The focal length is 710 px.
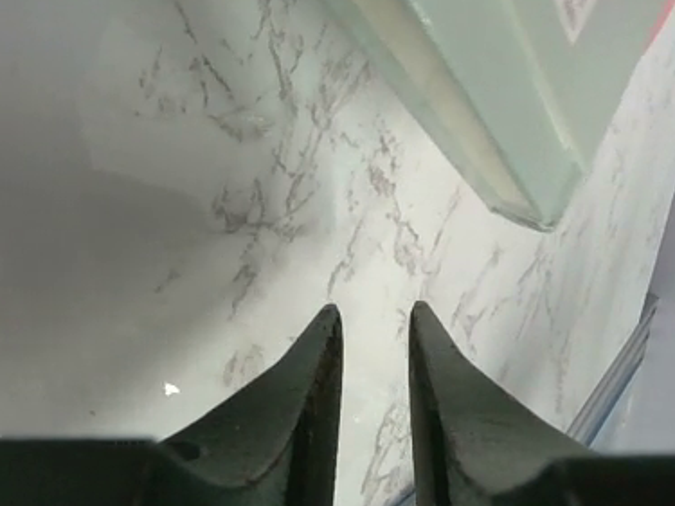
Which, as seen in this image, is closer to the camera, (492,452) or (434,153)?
(492,452)

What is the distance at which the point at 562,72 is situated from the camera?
0.420 ft

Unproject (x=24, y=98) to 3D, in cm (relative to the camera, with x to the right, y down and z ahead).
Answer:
(-4.4, -2.2, 10.1)

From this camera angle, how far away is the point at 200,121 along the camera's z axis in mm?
128

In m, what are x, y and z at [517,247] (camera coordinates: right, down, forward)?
(0.074, -0.002, 0.285)

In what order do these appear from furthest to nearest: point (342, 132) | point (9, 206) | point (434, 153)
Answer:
point (434, 153) → point (342, 132) → point (9, 206)

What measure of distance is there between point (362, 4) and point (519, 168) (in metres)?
0.053

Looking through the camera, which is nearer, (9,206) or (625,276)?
(9,206)

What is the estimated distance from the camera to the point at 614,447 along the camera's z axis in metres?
0.702

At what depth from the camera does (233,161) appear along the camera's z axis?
13.8 cm

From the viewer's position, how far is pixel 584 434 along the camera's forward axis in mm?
555

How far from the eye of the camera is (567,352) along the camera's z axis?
42.2cm

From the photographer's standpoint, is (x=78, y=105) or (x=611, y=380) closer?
(x=78, y=105)

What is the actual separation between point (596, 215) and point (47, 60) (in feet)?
1.042

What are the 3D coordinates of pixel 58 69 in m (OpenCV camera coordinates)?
(-0.040, -0.027, 0.104)

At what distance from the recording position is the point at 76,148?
110 millimetres

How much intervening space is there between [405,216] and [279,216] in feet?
0.182

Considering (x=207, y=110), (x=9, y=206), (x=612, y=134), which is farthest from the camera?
(x=612, y=134)

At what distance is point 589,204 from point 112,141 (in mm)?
285

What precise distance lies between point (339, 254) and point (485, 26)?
0.087 meters

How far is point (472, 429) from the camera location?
83 millimetres

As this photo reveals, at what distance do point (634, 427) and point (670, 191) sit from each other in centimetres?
31.2

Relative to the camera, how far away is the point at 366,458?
237mm
